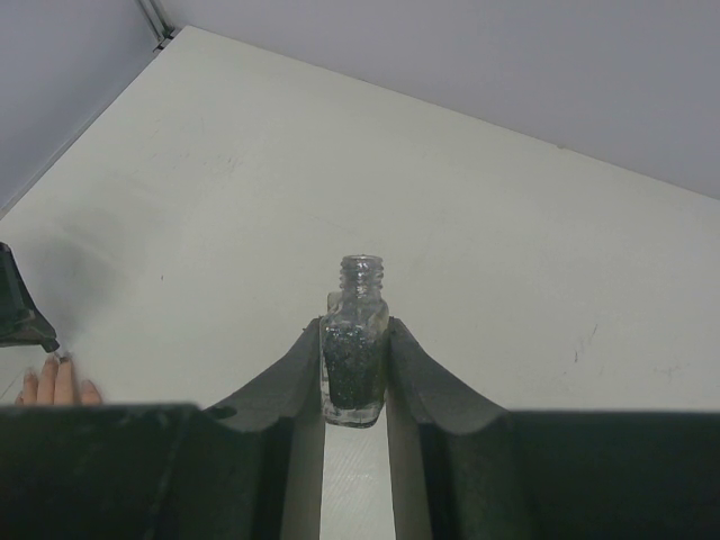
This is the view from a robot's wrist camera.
distance from camera to the spot at pixel column 546, row 109? Measure in cm. No need to be exact. Say it as you would aloud. sixty centimetres
Tell me whether the small bottle near column 354, row 326 is closer to the camera than the spot at pixel column 703, row 263. yep
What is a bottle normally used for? It is used for storing liquid.
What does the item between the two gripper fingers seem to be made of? Clear glass or plastic
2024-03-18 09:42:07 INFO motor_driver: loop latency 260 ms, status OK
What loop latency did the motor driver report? 260 ms
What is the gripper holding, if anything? It is holding a small see-through bottle with a threaded neck and no cap.
Give an estimate of the distance between the spot at pixel column 673, row 77 and the small bottle near column 354, row 326. Measure in cm. No need to be exact. Say it as you would aloud. fifty-six centimetres
Am I right that the spot at pixel column 123, row 325 is closer to the camera than the spot at pixel column 673, row 77, or not? nope
